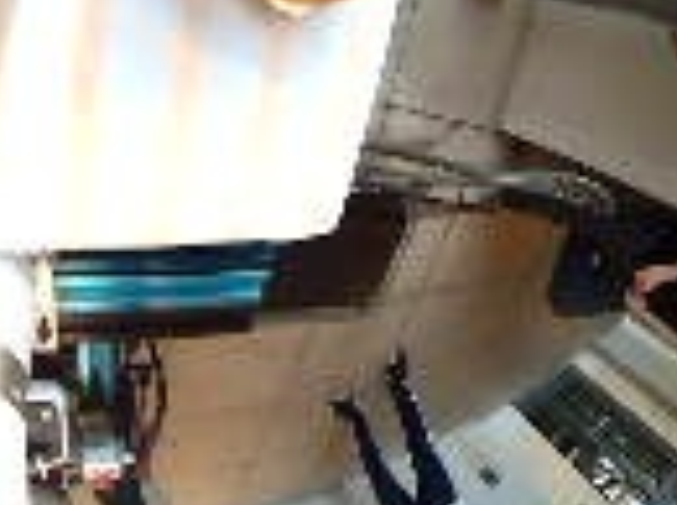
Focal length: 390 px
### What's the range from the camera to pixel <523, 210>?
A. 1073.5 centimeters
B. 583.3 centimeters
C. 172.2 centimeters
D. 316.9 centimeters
C

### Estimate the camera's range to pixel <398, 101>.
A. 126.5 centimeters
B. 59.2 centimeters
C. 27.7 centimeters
A

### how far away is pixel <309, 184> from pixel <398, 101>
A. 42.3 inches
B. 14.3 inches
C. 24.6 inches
A

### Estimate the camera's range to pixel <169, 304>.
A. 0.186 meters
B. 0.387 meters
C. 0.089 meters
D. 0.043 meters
B

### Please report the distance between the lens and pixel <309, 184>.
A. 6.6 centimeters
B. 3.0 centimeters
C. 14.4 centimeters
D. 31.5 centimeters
D

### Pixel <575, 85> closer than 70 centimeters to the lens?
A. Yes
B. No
B

